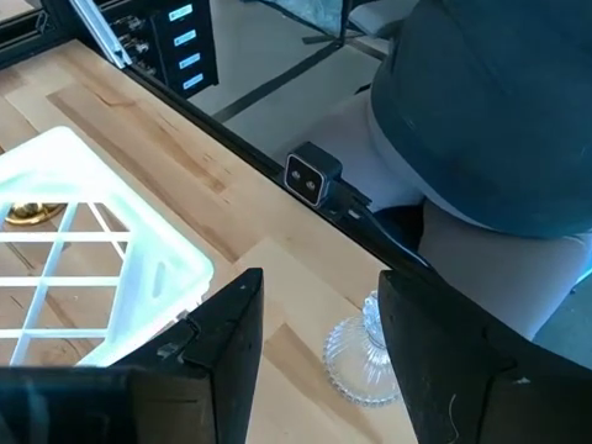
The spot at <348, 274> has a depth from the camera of 36.0 cm.
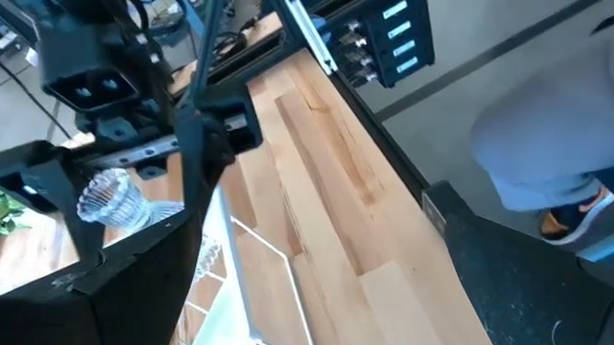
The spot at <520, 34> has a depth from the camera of 167.4 cm.
